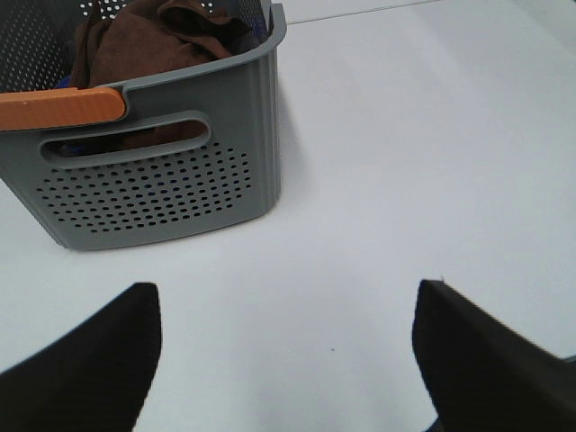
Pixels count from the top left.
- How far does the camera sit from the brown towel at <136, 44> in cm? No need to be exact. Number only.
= 43
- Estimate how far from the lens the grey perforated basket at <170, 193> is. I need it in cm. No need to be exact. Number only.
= 38
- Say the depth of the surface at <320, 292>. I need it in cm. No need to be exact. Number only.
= 40
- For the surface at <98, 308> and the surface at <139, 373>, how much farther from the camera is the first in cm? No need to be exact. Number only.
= 29
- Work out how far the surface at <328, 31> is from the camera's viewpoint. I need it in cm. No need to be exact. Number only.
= 69
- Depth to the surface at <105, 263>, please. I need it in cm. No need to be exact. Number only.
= 43
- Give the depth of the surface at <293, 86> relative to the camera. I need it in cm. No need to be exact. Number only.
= 60
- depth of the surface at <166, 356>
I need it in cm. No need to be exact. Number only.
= 36
